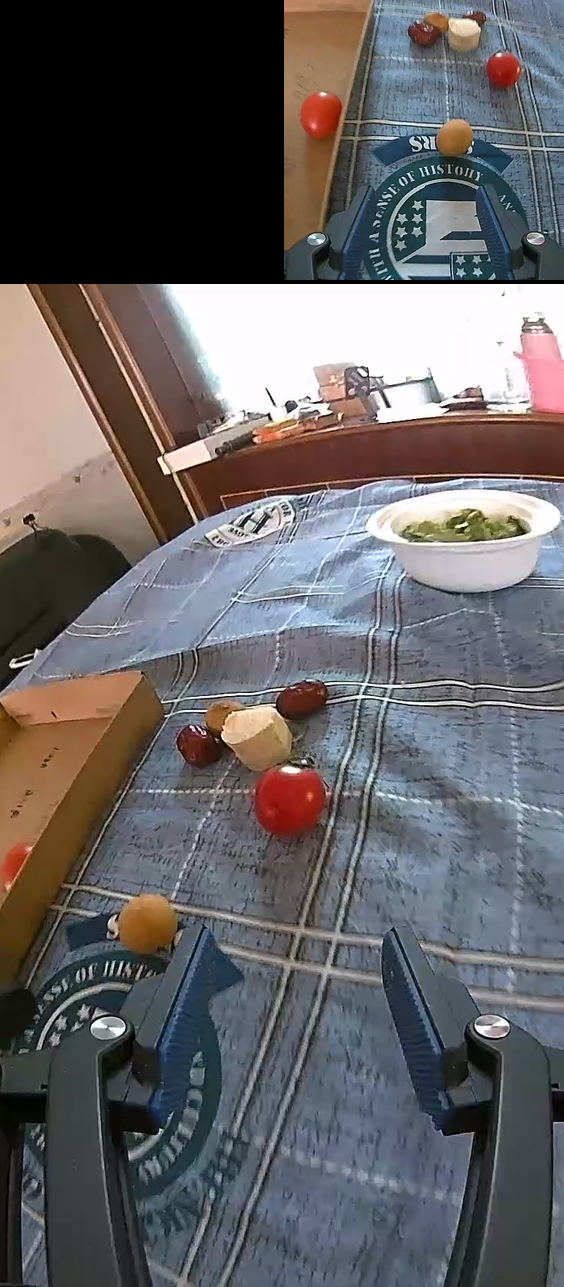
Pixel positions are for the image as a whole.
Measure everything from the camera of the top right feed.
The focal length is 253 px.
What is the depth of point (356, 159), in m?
0.180
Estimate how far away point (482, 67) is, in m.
0.237
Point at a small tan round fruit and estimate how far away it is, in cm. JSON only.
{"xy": [454, 136], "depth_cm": 17.7}
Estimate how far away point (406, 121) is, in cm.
20.0
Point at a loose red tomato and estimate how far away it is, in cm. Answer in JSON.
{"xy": [502, 68], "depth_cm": 21.1}
